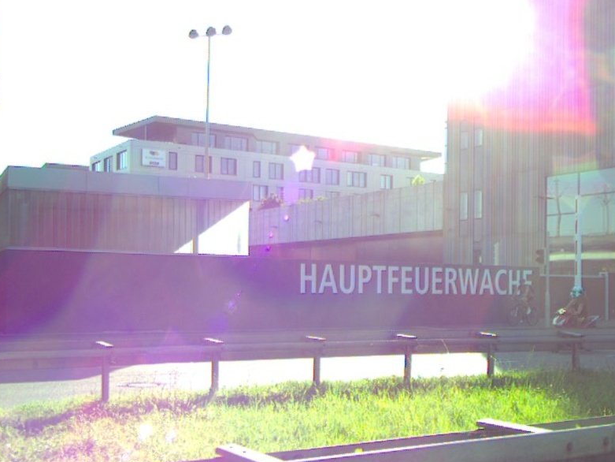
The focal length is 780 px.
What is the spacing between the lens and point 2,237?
74.0 ft

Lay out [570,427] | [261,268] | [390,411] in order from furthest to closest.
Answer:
[261,268], [390,411], [570,427]

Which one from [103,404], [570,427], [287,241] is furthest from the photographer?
[287,241]

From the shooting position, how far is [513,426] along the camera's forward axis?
6.75m

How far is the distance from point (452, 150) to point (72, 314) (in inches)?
1479

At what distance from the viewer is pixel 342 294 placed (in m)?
29.0

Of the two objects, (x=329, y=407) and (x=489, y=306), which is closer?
(x=329, y=407)

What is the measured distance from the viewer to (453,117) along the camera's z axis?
183 feet

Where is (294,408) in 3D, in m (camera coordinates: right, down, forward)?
(-0.14, 1.73, 7.75)

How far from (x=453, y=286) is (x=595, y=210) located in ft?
77.1

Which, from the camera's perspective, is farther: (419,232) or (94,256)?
(419,232)

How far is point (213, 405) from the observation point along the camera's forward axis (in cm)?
774

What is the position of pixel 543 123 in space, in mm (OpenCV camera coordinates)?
(14411, -6292, 49515)

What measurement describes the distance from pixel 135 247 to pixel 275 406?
1737 centimetres

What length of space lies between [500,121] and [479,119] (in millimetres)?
1910

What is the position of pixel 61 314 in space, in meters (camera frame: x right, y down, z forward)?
(-7.50, 2.43, 23.00)

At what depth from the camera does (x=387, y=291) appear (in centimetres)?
3030

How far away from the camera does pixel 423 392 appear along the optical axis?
845 cm

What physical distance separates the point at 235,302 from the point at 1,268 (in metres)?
7.95

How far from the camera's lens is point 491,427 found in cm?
675

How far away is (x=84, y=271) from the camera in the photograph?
23.5 m

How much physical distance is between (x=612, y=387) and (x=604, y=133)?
39632mm

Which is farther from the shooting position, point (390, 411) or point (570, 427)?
point (390, 411)
